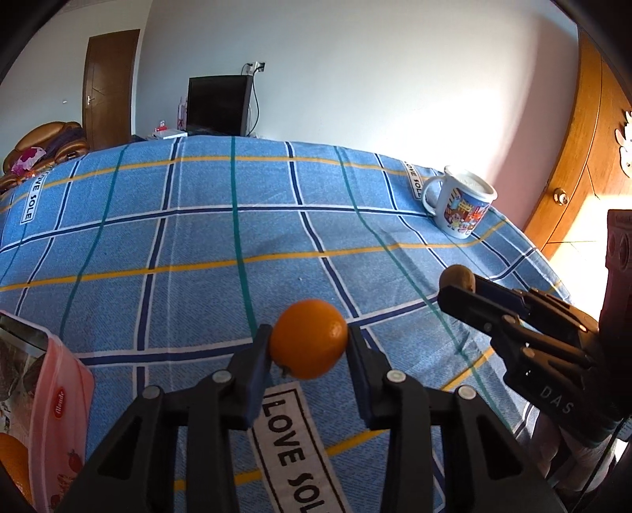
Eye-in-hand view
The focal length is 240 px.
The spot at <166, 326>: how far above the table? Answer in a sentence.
It's 0.0cm up.
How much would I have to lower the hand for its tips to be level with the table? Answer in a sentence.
The drop is 2.7cm.
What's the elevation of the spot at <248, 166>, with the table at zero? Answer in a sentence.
Its height is 3.2cm.
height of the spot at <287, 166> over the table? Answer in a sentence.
Its height is 3.4cm.
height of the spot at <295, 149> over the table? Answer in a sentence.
Its height is 5.2cm.
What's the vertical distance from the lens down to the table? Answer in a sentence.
The camera is at 13.9cm.
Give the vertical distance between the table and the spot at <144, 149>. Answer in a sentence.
Its height is 5.5cm.
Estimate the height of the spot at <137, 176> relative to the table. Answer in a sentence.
It's 3.2cm up.
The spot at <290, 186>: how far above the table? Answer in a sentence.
It's 1.7cm up.
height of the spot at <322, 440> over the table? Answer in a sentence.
Its height is 0.0cm.
